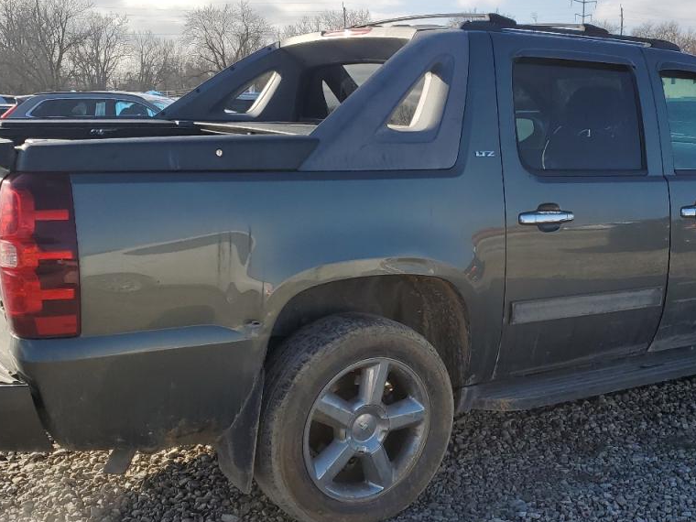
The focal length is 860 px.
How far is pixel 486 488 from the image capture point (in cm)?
365

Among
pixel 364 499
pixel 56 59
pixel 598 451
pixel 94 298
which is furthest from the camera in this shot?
pixel 56 59

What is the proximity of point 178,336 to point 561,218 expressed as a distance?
165 cm

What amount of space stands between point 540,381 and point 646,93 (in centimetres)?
145

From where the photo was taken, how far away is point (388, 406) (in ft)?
11.0

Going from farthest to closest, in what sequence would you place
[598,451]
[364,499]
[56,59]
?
[56,59], [598,451], [364,499]

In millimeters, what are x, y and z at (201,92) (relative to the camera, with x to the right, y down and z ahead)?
(-771, -887, 4631)

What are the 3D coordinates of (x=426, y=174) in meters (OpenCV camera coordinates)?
(0.30, -0.33, 3.28)

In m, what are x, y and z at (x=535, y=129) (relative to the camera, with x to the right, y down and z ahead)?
(0.81, -0.57, 3.67)

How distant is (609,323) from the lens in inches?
150

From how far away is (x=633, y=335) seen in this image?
3.93 m

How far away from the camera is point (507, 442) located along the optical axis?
163 inches

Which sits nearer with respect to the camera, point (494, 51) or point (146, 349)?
point (146, 349)

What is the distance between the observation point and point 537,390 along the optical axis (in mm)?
3693

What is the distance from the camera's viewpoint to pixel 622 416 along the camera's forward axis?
4.42 metres

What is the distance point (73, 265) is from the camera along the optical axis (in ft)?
8.76

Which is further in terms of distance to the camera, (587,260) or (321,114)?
(321,114)

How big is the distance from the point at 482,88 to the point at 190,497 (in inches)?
81.1

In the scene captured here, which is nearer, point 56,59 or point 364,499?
point 364,499

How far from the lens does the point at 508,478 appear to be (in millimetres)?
3743

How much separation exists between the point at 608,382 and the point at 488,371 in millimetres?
687

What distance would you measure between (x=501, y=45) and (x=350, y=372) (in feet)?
4.95

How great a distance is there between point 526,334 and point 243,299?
4.26 feet
